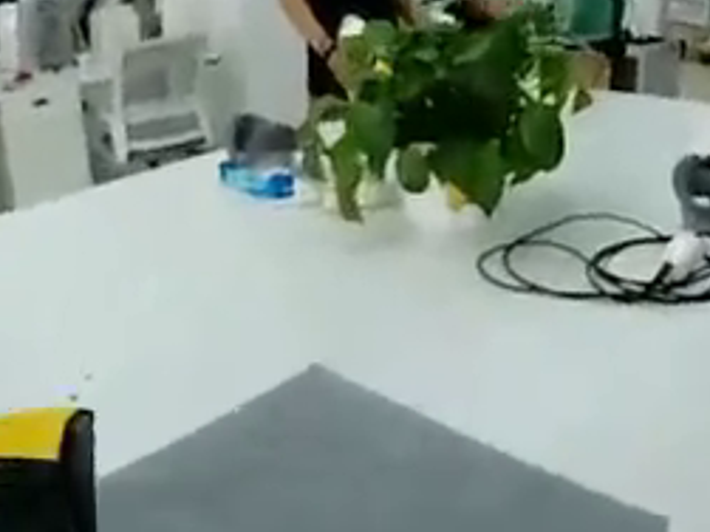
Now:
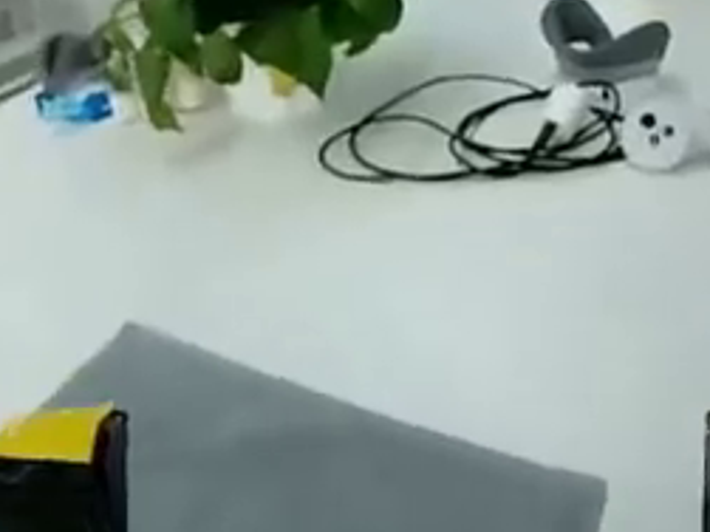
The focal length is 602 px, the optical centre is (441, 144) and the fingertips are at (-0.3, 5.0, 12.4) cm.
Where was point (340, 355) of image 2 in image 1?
[484, 413]
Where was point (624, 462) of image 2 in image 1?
[687, 508]
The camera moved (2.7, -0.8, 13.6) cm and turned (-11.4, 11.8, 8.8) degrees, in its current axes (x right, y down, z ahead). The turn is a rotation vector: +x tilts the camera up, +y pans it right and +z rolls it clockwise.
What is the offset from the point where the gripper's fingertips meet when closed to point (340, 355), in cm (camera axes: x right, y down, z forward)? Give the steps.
Same point in image 1: (484, 413)
Lens distortion: too large to triangulate
Depth ≈ 36.0 cm
Right of the camera ≈ -6.3 cm
Down from the camera ≈ 13.3 cm
From the fingertips = (right, down, depth) - fingertips = (-6.3, 13.3, 36.0) - (-0.3, 5.0, 12.4) = (-6.0, 8.3, 23.6) cm
Would closing now pinch that exact spot? no
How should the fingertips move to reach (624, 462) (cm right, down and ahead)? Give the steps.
Same point in image 1: (687, 508)
Lens distortion: too large to triangulate
Depth ≈ 27.1 cm
Right of the camera ≈ 9.5 cm
Down from the camera ≈ 16.5 cm
From the fingertips = (right, down, depth) - fingertips = (9.5, 16.5, 27.1) - (-0.3, 5.0, 12.4) = (9.8, 11.5, 14.7) cm
Would closing now pinch that exact spot? no
